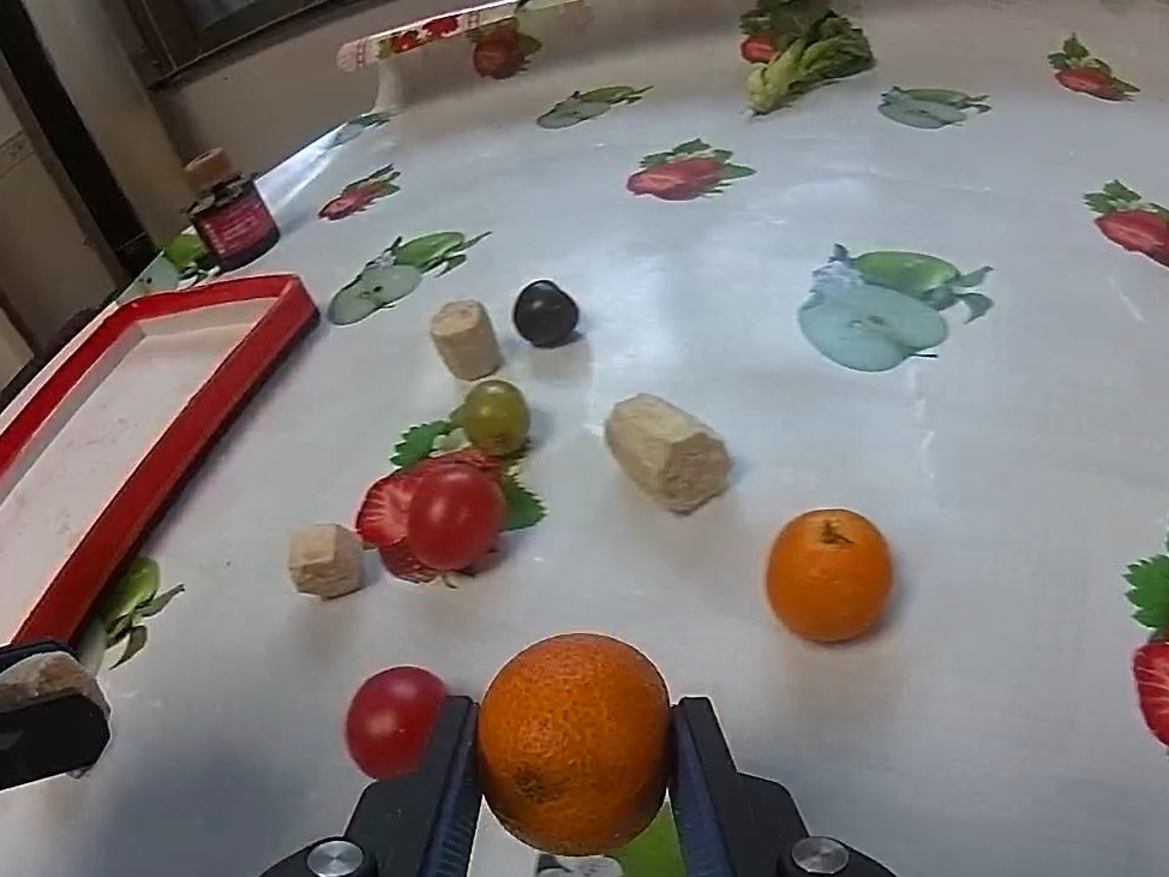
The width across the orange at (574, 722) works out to 2.9 cm.
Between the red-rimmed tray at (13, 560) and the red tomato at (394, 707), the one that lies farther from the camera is the red-rimmed tray.
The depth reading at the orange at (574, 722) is 10.7 cm.
